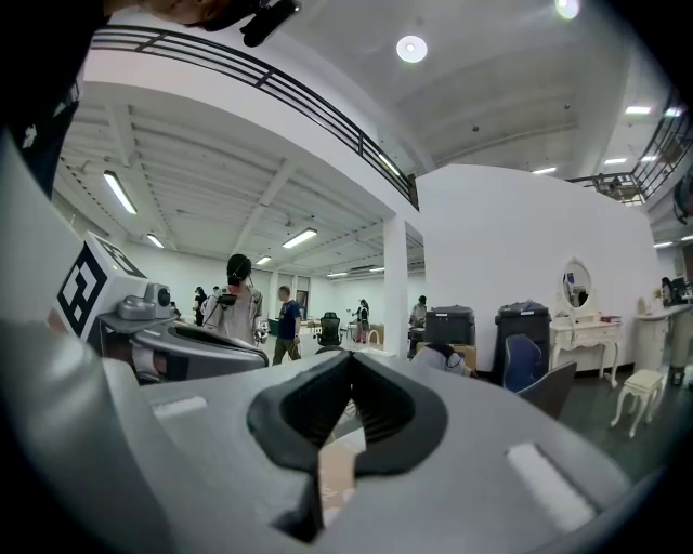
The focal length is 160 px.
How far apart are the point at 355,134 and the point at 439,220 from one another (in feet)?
6.276

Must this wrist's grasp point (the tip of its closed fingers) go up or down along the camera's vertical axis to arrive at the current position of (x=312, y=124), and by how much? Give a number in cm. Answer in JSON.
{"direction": "up", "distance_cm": 148.9}

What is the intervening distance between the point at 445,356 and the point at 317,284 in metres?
5.164

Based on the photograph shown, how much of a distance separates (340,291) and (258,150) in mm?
5332

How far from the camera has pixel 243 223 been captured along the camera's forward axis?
2723 mm

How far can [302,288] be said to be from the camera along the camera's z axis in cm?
569.4

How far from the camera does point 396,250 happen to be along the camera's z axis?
2057mm

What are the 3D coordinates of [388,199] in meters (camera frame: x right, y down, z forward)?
(0.488, -0.955, 2.000)

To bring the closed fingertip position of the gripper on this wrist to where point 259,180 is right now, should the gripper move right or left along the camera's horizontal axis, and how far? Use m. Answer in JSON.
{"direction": "left", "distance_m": 1.139}

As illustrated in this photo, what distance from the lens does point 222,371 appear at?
0.283ft

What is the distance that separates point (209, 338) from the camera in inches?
4.60

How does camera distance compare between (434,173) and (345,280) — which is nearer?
(434,173)

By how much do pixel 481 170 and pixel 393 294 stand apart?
8.665ft

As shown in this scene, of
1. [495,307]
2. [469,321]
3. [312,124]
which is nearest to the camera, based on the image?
[312,124]

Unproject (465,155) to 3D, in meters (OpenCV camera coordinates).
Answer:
(3.944, -4.060, 4.220)

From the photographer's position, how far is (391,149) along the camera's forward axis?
14.687ft

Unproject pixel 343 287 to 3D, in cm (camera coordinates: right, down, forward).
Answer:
(-27.0, 56.8, 623.8)

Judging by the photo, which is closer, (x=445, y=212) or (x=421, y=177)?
(x=445, y=212)

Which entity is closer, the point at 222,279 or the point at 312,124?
the point at 312,124

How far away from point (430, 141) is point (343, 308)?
6579 millimetres

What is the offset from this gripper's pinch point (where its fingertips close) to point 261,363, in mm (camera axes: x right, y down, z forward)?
(-66, 21, 7)

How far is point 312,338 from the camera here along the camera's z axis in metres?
3.997

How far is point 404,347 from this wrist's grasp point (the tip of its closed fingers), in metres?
2.065

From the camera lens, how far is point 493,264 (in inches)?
73.26

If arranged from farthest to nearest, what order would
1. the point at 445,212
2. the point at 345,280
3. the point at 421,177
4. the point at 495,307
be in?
the point at 345,280, the point at 421,177, the point at 445,212, the point at 495,307

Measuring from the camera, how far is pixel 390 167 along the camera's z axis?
2.713m

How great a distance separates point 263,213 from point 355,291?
417.7 centimetres
